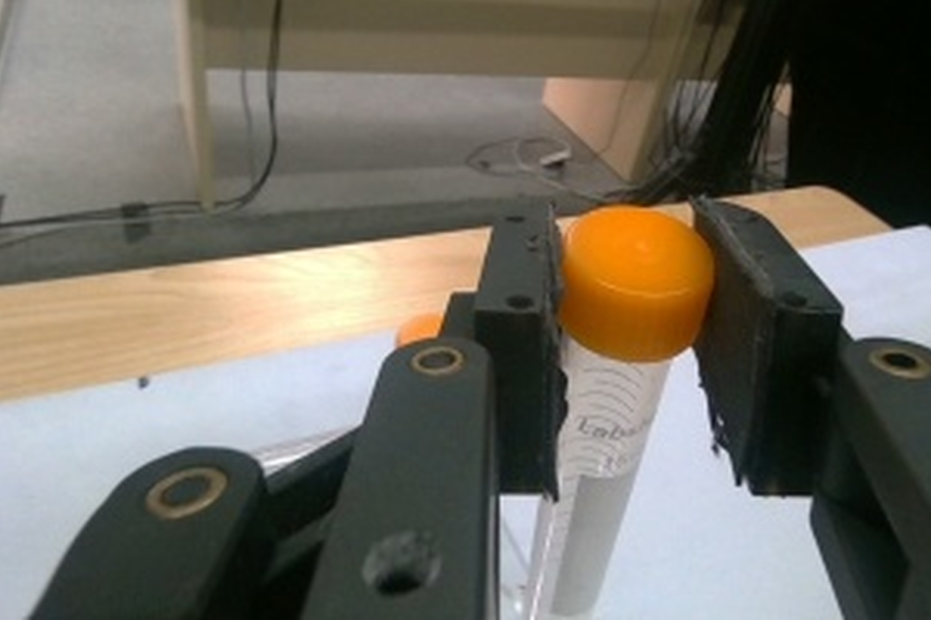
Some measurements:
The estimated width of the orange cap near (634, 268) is 1.9 cm.
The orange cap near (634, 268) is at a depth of 8.8 cm.
